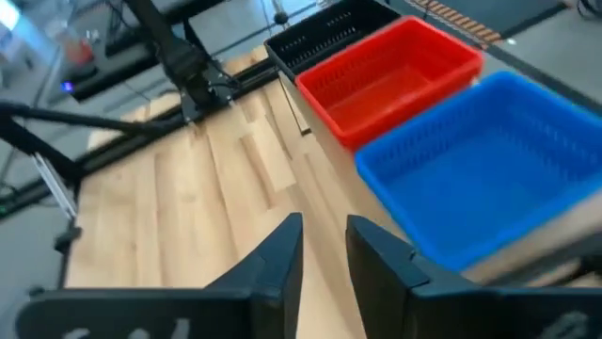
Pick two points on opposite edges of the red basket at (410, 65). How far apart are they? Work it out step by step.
Real size ≈ 15.9 cm
Edge pixels: (320, 116), (456, 38)
Size in the image = √((456 - 320)² + (116 - 38)²) = 157 px
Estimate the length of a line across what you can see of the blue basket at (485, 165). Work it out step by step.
Real size ≈ 15.7 cm
Edge pixels: (394, 219), (584, 110)
Size in the image = √((584 - 394)² + (219 - 110)²) = 219 px
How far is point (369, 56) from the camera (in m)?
0.36
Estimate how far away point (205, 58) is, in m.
0.68
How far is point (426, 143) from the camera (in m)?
0.28
